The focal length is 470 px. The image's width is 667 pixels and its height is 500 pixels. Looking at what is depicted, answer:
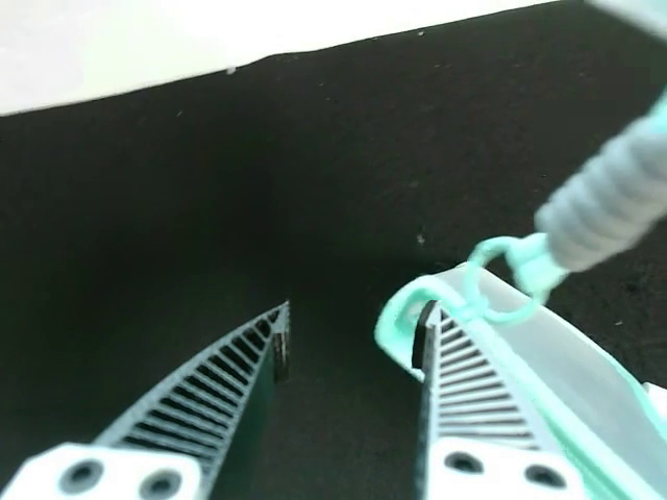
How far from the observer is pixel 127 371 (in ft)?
1.172

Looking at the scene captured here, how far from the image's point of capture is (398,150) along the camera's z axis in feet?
1.202

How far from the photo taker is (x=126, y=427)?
84 mm

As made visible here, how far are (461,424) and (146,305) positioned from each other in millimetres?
324

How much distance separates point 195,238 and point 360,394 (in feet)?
0.571

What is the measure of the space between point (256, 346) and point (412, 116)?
0.969 ft

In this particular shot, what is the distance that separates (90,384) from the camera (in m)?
0.360

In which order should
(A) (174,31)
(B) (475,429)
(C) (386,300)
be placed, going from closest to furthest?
(B) (475,429) → (C) (386,300) → (A) (174,31)

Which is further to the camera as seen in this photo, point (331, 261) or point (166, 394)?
point (331, 261)

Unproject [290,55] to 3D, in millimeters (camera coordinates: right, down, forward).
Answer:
(-27, -160, 405)

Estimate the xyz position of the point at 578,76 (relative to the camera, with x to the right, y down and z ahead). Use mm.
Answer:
(193, -126, 359)

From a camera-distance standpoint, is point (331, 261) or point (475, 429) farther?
point (331, 261)

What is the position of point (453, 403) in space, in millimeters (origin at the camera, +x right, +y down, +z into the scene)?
(26, 31, 93)

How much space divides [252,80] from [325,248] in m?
0.162

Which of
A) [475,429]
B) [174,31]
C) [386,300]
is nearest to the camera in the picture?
[475,429]

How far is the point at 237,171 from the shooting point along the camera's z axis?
0.385 meters

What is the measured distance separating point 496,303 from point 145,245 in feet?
0.887

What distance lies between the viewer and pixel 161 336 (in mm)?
360

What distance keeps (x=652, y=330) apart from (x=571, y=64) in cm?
20.2

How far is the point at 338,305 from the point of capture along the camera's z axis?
34.4cm

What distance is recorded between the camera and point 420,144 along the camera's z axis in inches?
14.37

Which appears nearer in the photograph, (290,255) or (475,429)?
(475,429)

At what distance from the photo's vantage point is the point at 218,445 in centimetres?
8.4
